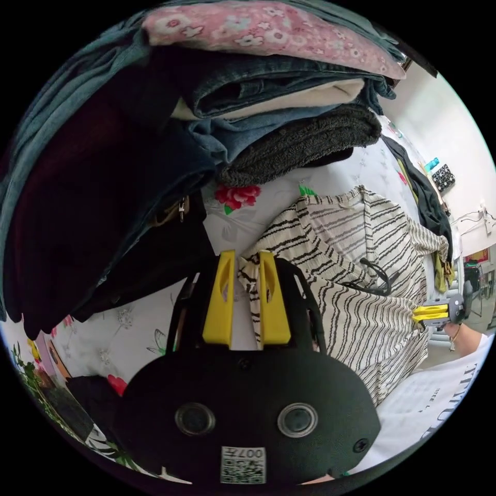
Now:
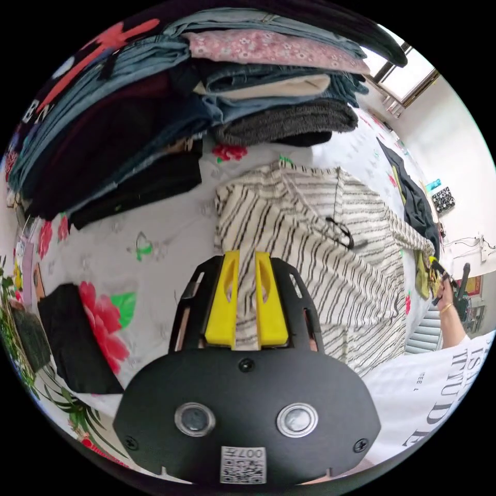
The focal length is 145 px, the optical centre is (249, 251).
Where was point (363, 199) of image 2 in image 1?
[388, 218]
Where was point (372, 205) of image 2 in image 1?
[396, 222]
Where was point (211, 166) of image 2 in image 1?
[220, 221]
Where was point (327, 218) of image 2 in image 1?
[361, 261]
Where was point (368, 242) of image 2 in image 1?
[399, 272]
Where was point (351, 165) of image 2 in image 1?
[367, 174]
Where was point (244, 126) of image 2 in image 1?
[254, 157]
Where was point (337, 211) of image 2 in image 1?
[369, 246]
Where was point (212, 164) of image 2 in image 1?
[220, 218]
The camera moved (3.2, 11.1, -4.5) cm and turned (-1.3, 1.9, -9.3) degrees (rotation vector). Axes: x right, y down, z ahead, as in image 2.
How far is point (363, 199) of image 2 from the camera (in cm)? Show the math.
In image 1: (388, 218)
Lens distortion: too large to triangulate
Estimated depth: about 30.8 cm
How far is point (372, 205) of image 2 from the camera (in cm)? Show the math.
In image 1: (396, 222)
Lens distortion: too large to triangulate
Estimated depth: about 31.4 cm
